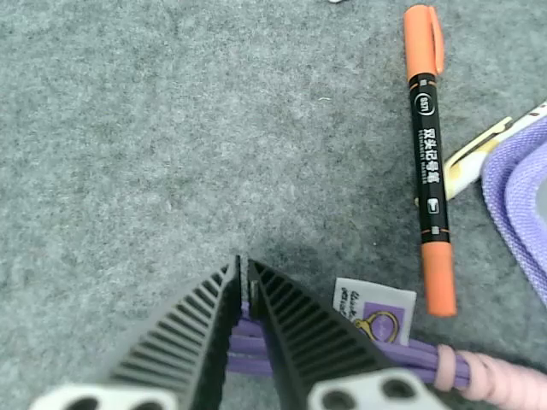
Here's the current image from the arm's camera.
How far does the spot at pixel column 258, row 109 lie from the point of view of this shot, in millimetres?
174 millimetres.
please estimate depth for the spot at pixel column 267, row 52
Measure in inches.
7.2 inches.
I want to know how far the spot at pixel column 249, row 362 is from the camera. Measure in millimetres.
139 millimetres.
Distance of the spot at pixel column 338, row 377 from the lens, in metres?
0.080 metres.
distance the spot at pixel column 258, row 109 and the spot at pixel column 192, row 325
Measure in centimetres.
10.7 centimetres.
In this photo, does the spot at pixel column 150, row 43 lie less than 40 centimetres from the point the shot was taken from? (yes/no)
Yes.
